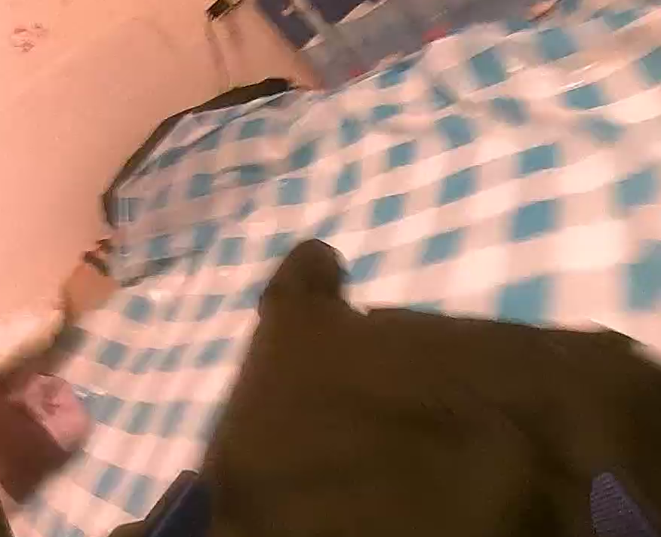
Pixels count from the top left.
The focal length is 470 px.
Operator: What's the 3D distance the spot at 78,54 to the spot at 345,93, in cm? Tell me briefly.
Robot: I get 93.0 cm.
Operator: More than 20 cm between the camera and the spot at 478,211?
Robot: Yes.
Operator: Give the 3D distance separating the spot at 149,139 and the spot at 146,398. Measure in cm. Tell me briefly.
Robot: Roughly 74.2 cm in a straight line.
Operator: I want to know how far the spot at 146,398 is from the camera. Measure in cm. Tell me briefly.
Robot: It's about 68.2 cm away.
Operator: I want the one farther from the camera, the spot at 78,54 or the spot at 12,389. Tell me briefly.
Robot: The spot at 78,54 lies farther out.
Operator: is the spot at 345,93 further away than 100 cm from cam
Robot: No.
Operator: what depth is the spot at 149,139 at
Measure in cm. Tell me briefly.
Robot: About 114.7 cm from the camera.
